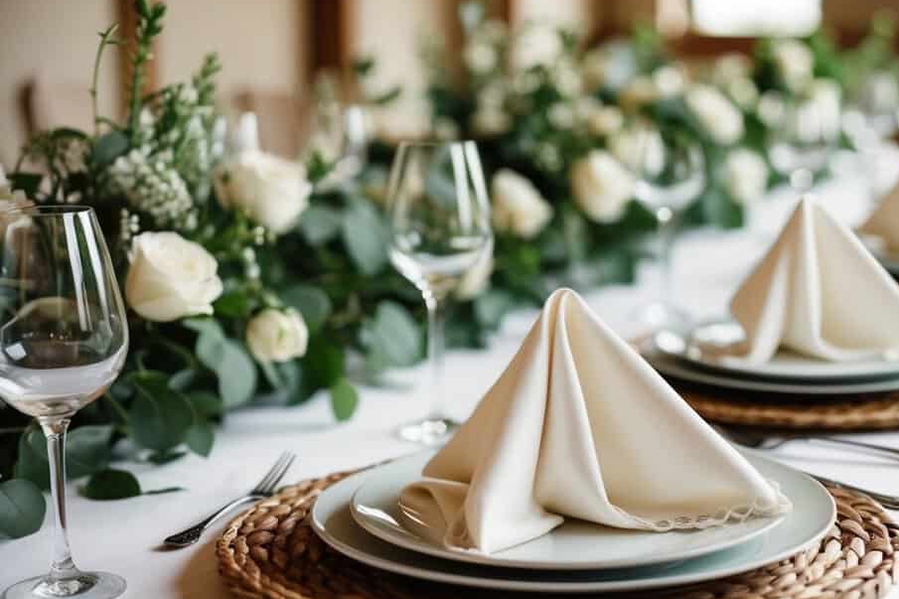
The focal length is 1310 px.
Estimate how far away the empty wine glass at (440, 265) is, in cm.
120.1
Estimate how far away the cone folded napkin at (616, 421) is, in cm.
87.5
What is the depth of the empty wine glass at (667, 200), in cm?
174.4
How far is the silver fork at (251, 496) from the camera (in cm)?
101.9
